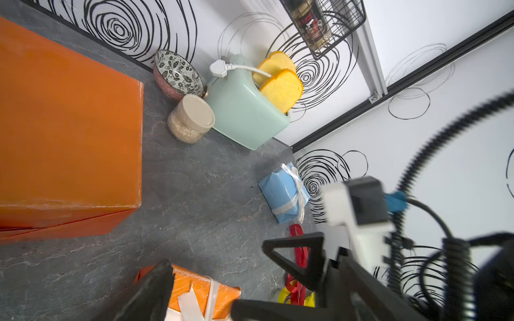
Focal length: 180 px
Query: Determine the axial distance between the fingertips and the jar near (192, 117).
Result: 29.4 cm
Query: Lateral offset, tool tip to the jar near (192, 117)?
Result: left: 12.5 cm
